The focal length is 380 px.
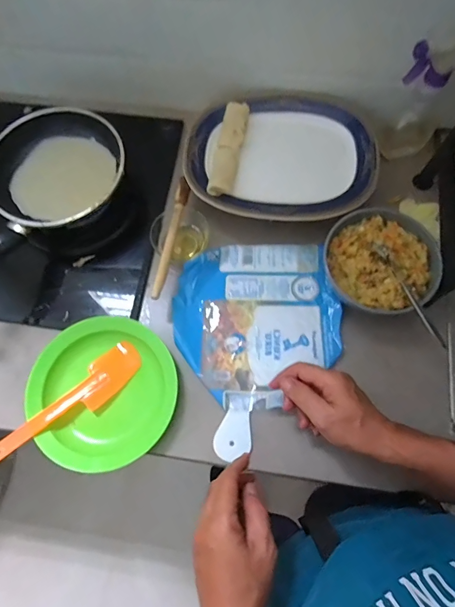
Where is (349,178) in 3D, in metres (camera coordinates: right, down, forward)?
(0.190, -0.194, 0.592)

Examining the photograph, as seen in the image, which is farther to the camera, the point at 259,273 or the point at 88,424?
the point at 259,273

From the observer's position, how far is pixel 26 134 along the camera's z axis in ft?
2.03

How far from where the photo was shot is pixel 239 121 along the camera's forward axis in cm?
60.9

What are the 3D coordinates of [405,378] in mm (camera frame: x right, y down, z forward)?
(256, 107, 546)

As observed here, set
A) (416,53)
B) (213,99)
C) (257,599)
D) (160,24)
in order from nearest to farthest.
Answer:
(257,599) < (416,53) < (160,24) < (213,99)

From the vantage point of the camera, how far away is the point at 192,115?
26.99 inches

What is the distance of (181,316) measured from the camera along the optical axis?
22.51 inches

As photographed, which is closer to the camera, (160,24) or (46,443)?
(46,443)

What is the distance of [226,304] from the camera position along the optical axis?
581 millimetres

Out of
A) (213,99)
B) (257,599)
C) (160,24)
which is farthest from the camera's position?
(213,99)

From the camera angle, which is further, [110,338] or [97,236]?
[97,236]

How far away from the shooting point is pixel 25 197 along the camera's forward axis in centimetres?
59.4

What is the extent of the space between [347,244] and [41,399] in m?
0.48

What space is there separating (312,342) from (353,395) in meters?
0.14

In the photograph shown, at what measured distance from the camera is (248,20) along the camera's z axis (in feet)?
1.72

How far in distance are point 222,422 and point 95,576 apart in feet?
3.34

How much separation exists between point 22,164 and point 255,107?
1.278ft

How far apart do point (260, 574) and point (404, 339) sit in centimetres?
36.6

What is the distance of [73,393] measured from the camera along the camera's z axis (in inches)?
20.96

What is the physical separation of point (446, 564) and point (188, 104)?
2.314 ft

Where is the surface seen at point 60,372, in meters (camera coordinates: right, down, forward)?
(-0.234, 0.096, 0.532)

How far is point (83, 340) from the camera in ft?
1.77
